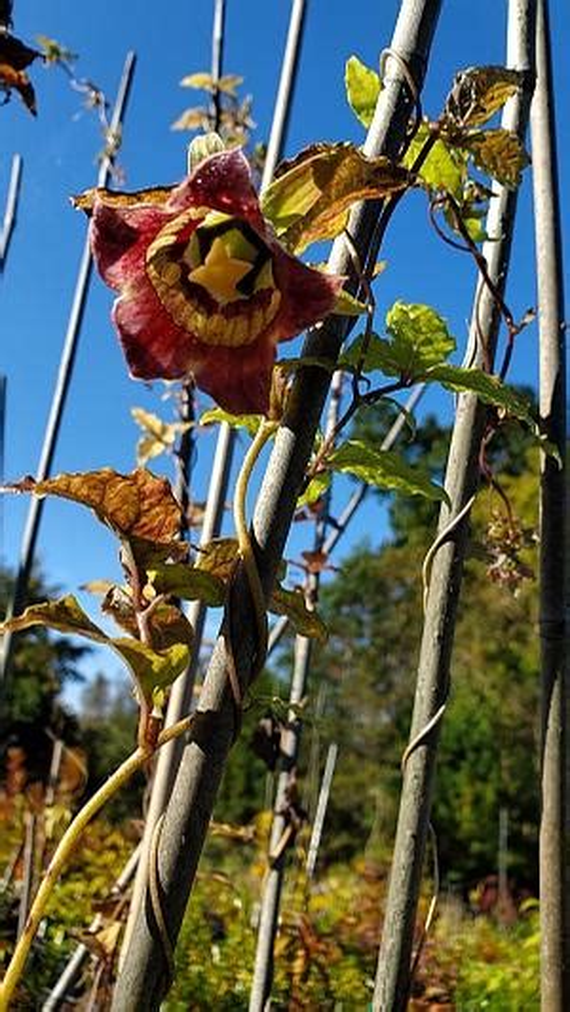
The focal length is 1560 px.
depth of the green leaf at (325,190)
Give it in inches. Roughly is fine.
Roughly 8 inches
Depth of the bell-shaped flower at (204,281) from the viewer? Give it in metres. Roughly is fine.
Roughly 0.20 metres
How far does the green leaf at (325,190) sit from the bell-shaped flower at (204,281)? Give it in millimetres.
Roughly 22 millimetres
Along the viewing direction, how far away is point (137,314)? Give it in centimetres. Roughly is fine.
Roughly 21 centimetres
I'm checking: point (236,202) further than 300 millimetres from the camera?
Nope
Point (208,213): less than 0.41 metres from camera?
Yep
